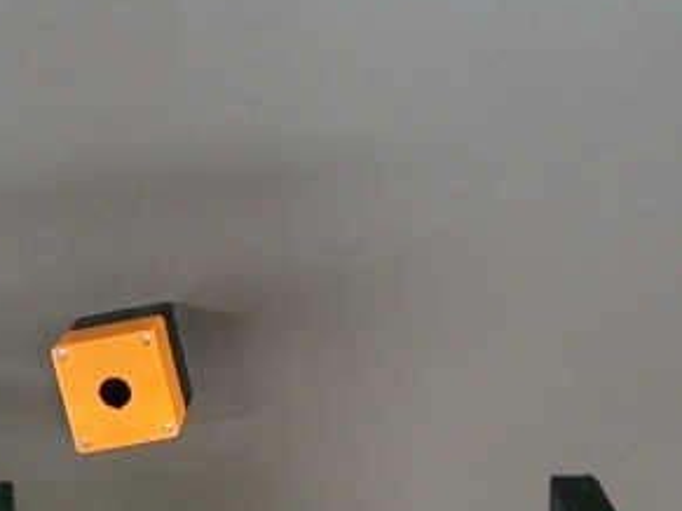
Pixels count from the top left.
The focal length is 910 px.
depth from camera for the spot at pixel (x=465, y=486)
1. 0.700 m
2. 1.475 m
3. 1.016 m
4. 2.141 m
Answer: 1
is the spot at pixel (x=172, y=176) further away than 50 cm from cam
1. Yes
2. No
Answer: 1
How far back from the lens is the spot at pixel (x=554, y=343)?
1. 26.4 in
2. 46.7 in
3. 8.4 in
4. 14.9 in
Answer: 1
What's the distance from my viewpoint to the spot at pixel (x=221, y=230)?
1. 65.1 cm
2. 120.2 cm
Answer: 1
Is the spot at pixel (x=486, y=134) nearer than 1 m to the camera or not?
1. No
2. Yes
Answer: 2
